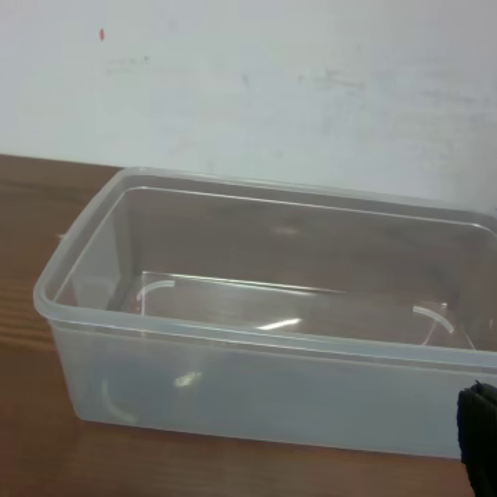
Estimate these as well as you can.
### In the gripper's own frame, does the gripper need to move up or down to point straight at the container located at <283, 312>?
Down.

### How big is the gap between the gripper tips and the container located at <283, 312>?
293 millimeters.

